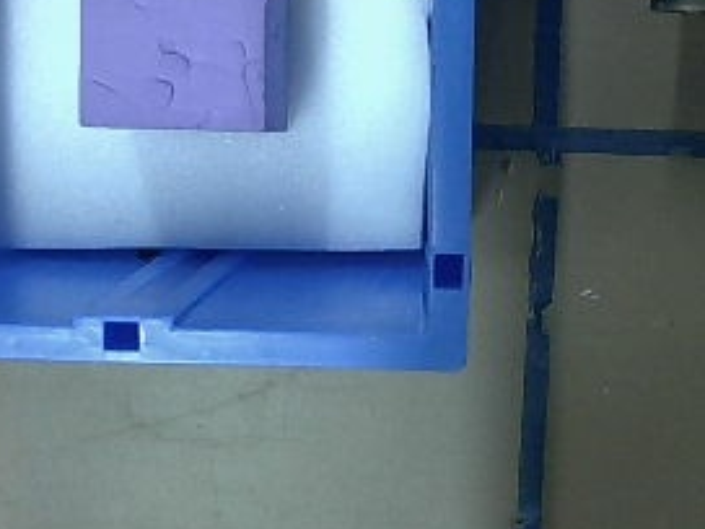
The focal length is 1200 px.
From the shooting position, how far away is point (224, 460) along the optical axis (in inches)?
19.88

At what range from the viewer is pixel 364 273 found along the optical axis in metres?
0.441

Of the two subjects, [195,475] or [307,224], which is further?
[195,475]

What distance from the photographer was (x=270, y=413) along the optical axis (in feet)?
1.641

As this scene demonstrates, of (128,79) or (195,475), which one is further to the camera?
(195,475)

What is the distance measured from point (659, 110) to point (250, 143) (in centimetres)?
16.1

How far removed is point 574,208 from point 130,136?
17.5 cm

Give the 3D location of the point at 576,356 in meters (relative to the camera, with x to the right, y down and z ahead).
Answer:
(0.091, 0.037, 0.486)

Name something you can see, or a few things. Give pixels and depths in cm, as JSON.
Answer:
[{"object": "purple block", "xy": [180, 35], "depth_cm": 38.6}]

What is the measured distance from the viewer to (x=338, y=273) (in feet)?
1.446

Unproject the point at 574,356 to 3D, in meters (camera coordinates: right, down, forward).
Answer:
(0.090, 0.037, 0.486)

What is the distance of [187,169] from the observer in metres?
0.451

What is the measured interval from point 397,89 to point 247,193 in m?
0.068

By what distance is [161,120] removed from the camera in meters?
0.390

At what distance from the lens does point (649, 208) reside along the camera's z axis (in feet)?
1.556

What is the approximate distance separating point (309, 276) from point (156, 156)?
2.94 inches

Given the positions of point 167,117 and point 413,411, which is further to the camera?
point 413,411

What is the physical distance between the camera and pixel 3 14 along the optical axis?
17.62 inches
